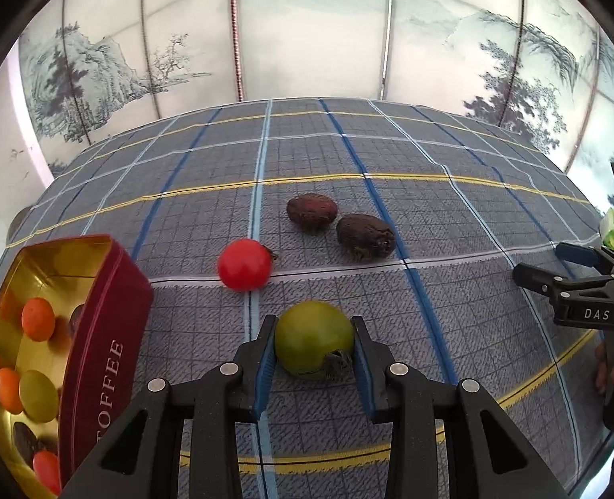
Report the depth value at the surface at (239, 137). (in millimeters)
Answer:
307 millimeters
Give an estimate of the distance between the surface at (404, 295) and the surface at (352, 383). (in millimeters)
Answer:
64 millimeters
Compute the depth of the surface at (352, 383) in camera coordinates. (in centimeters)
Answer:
10.8 centimeters
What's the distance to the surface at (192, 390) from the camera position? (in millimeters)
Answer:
65 millimeters
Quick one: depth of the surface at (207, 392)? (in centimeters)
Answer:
6.0 centimeters
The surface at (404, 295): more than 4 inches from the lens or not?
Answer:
Yes
